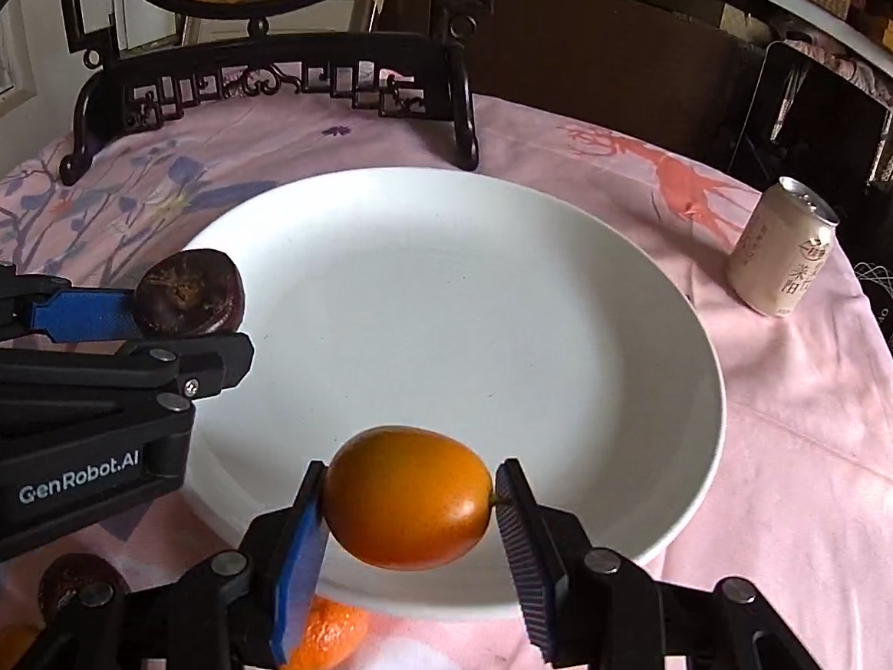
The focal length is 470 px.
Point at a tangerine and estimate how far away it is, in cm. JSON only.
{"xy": [405, 495], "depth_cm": 9.5}
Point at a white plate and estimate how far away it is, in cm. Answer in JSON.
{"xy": [460, 305], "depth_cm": 24.3}
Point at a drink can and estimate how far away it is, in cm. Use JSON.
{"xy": [784, 245], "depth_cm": 23.5}
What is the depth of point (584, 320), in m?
0.240
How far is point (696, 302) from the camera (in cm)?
26.9
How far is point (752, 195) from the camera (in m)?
0.405
